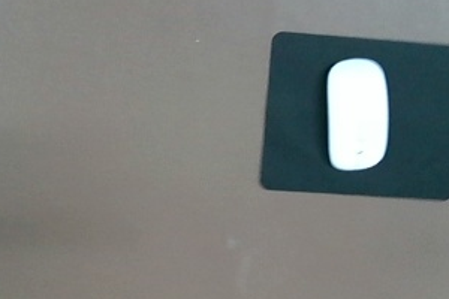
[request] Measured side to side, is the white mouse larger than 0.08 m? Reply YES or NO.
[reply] NO
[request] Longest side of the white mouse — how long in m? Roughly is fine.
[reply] 0.11 m
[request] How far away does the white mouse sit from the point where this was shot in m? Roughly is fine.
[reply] 0.58 m
